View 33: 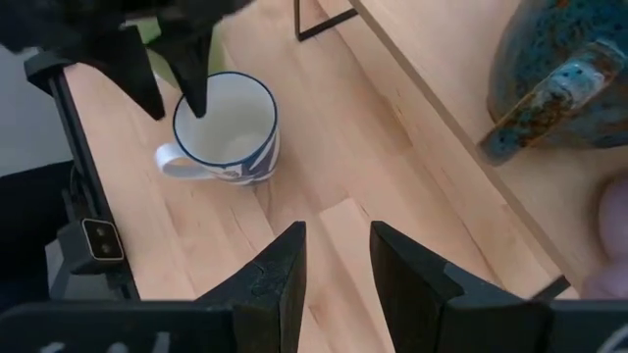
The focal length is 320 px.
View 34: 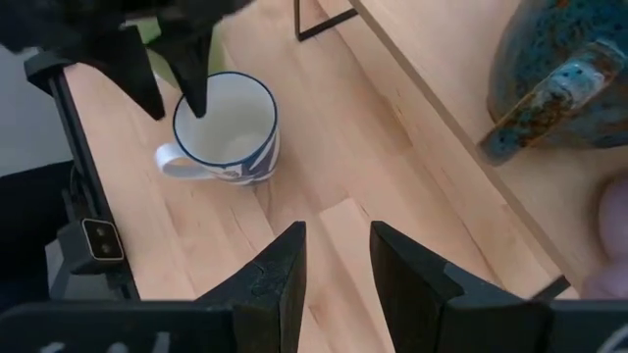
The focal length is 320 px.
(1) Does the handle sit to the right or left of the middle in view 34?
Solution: right
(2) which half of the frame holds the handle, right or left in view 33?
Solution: right
